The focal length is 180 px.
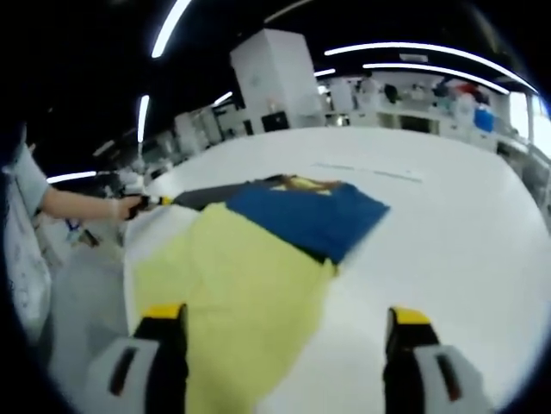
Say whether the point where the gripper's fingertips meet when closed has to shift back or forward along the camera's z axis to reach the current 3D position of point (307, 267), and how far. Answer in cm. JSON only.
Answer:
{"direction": "forward", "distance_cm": 8.1}

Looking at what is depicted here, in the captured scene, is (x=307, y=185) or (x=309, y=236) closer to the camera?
(x=309, y=236)

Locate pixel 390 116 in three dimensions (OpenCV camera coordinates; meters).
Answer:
(1.565, -1.559, 1.983)

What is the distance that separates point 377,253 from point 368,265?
22 millimetres

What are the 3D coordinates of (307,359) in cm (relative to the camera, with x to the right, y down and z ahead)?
(2.1, 12.0, 12.5)

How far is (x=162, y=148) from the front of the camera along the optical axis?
4359 millimetres

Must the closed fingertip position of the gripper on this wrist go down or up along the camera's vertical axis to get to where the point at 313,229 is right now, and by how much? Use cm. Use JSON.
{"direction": "up", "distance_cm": 4.5}

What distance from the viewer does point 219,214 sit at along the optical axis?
1.229ft

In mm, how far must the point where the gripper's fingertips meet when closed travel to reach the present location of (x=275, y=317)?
59

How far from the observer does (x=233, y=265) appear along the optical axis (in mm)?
243

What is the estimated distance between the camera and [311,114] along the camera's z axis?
7.805ft

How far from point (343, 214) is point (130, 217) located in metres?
0.608

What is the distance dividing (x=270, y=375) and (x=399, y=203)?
0.999 ft

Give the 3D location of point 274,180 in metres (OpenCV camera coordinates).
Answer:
(-0.025, -0.106, 0.446)

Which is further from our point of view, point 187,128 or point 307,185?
point 187,128

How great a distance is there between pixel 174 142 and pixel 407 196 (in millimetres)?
6241

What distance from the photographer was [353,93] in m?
1.817

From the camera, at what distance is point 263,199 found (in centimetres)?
37.0

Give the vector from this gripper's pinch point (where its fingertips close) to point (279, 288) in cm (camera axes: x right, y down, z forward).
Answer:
(-1.7, 1.9, 6.7)

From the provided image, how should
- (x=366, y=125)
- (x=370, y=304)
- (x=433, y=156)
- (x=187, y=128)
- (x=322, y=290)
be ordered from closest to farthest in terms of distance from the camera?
(x=370, y=304), (x=322, y=290), (x=433, y=156), (x=366, y=125), (x=187, y=128)

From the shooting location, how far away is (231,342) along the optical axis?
15.0 cm

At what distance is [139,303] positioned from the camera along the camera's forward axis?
0.694 feet

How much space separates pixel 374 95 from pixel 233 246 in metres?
2.501

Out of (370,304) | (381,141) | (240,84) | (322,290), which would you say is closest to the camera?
(370,304)

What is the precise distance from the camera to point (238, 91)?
268.8 cm

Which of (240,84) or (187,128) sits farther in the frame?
(187,128)

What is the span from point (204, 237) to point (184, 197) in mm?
332
